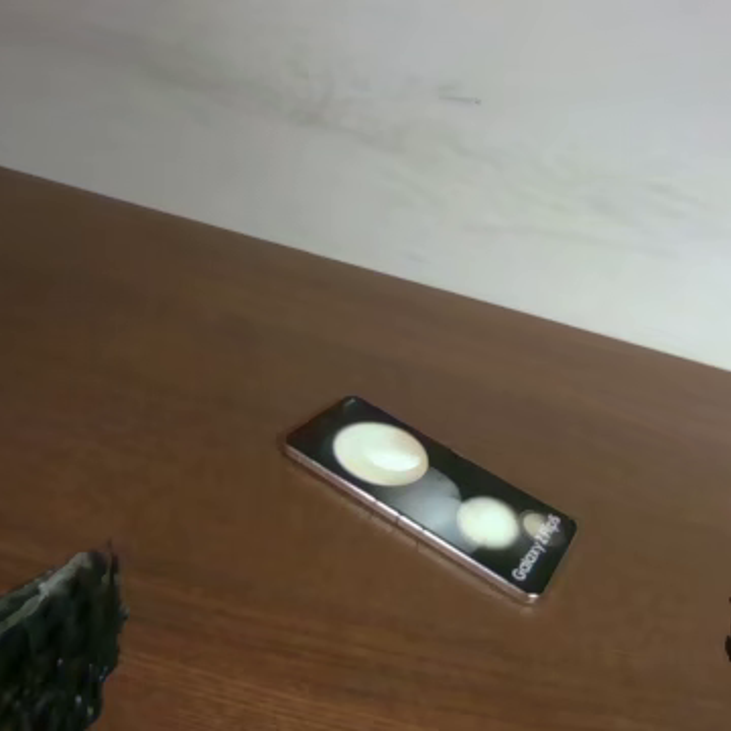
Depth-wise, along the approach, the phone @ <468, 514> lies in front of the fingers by 0.218 m.
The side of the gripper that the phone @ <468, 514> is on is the right.
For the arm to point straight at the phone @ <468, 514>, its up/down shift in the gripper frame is 0.159 m down.
